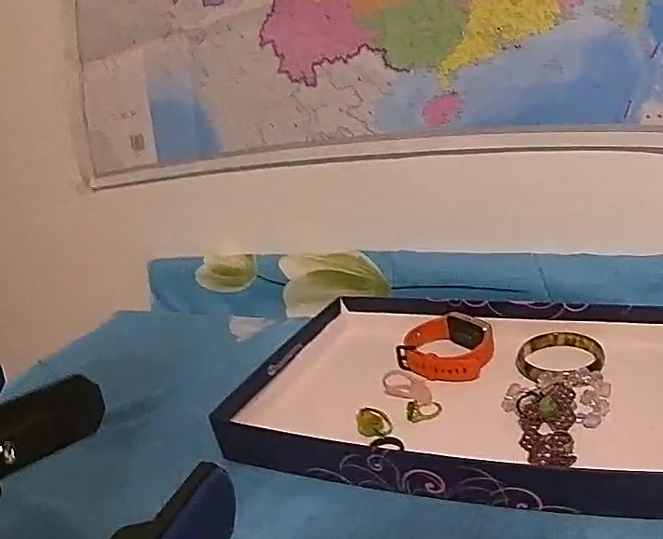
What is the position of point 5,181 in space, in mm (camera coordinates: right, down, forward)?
(-572, -156, 865)

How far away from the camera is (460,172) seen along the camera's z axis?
1.619 feet

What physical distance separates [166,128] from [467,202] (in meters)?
0.367

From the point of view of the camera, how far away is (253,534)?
0.276 meters

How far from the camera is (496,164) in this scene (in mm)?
475

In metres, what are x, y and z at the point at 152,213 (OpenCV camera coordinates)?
(-0.229, -0.071, 0.697)

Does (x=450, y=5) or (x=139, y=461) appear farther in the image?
(x=450, y=5)

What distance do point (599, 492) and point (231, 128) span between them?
50.5cm

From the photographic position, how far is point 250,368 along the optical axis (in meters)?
0.458

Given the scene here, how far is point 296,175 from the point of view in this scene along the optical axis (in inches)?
22.71

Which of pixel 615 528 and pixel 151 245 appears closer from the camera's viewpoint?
pixel 615 528

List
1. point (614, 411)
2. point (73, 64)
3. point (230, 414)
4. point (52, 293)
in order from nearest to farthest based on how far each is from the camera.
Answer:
point (614, 411)
point (230, 414)
point (73, 64)
point (52, 293)

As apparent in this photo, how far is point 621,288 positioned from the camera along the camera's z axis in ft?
1.400

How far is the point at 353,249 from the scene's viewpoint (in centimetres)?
56.9

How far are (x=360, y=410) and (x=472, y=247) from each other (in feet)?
0.699

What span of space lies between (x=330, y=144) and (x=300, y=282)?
0.462ft

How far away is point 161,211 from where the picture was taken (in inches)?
27.07

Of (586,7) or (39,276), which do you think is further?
(39,276)

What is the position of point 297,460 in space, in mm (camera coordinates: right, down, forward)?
(-22, 107, 313)

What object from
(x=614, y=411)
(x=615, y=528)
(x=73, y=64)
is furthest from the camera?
(x=73, y=64)

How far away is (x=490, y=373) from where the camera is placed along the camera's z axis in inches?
14.90

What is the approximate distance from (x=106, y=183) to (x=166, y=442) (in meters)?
0.464

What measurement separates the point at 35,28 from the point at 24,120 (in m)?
0.144
